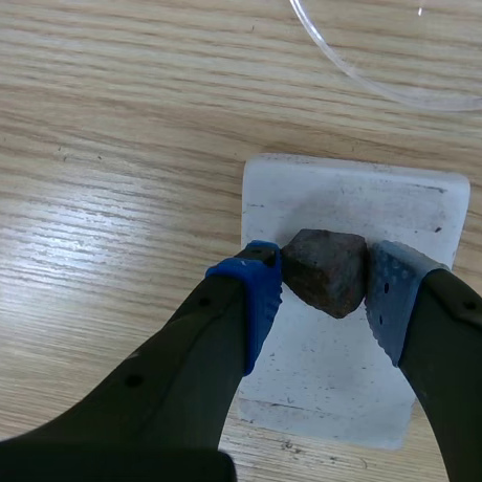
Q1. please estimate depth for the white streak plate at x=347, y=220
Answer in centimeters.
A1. 11.7 cm

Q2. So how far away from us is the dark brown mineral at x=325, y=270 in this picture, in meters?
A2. 0.127 m

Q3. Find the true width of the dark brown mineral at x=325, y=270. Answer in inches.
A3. 1.1 in

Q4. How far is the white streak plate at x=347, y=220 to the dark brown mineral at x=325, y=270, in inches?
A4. 0.7 in

